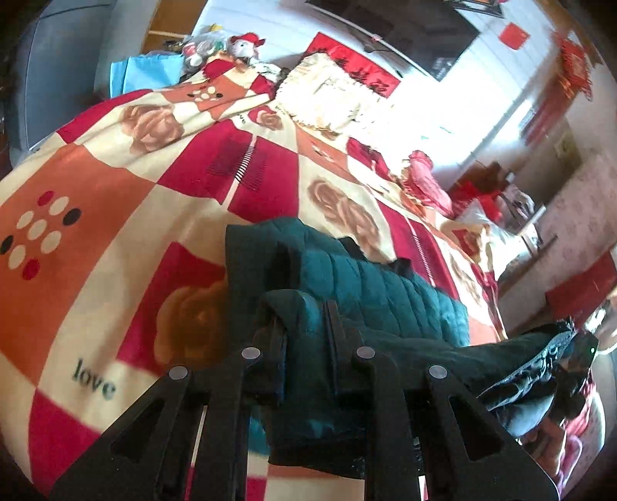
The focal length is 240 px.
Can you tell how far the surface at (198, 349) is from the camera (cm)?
21.9 centimetres
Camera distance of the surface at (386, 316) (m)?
0.287 metres
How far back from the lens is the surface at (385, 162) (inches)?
38.3 inches
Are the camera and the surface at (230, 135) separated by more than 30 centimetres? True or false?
true
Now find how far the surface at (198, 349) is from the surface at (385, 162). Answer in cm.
102.4 centimetres
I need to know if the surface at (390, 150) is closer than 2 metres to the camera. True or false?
true
